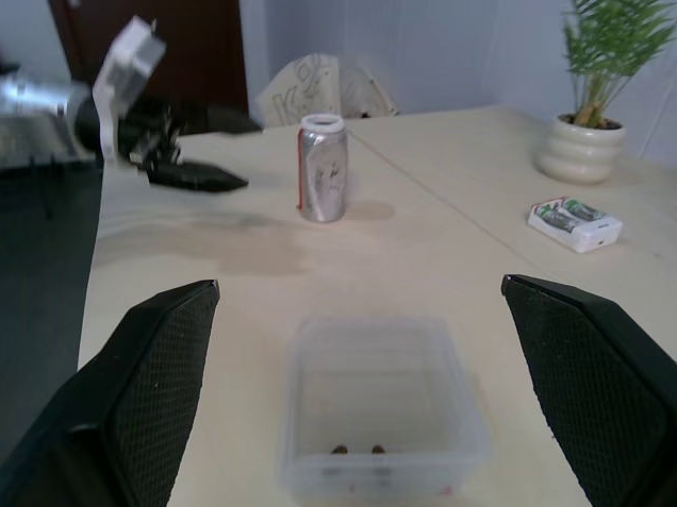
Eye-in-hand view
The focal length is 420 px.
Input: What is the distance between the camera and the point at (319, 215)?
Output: 46.4 cm, roughly.
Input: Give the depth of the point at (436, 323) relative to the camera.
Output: Estimated at 33.2 cm.
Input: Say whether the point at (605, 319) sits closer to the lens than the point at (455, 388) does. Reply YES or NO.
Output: YES
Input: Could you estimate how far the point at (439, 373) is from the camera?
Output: It's roughly 29.0 cm from the lens.
